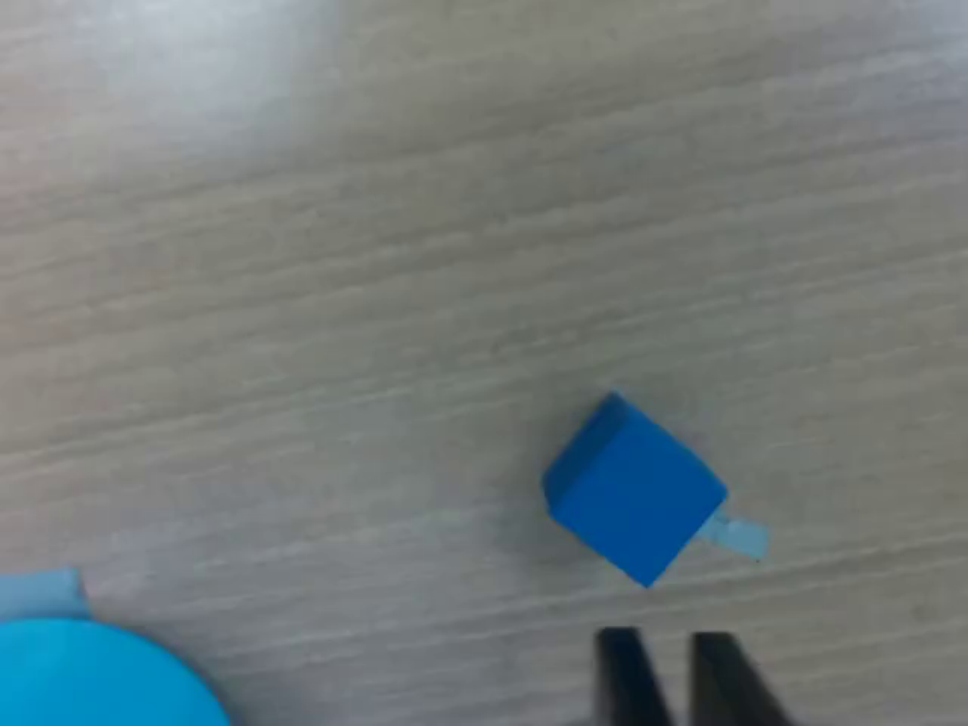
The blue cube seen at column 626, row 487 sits 18.0 cm from the camera.
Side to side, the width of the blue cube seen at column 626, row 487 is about 3.2 cm.
